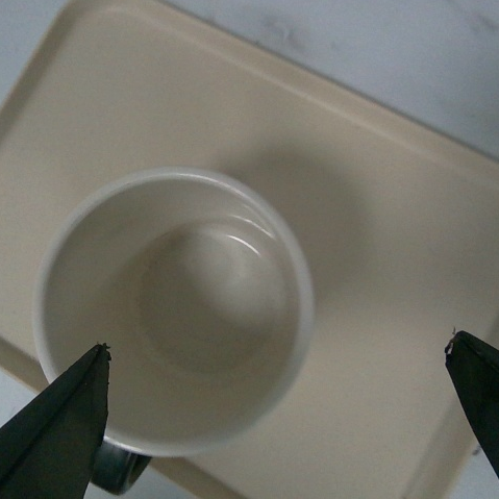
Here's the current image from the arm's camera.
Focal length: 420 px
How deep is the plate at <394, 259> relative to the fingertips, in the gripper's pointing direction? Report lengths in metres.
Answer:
Approximately 0.103 metres
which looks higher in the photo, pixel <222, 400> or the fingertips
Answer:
The fingertips
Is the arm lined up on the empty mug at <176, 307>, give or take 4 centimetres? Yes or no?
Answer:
No
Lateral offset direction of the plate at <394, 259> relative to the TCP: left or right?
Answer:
Right
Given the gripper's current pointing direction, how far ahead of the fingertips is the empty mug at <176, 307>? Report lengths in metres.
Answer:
Approximately 0.099 metres
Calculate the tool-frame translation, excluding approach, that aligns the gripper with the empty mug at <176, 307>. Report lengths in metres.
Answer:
Left: 0.035 metres; down: 0.064 metres
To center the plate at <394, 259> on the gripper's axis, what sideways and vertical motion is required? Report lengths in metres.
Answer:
Right: 0.075 metres; down: 0.037 metres
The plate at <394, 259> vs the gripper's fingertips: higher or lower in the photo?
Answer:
Higher
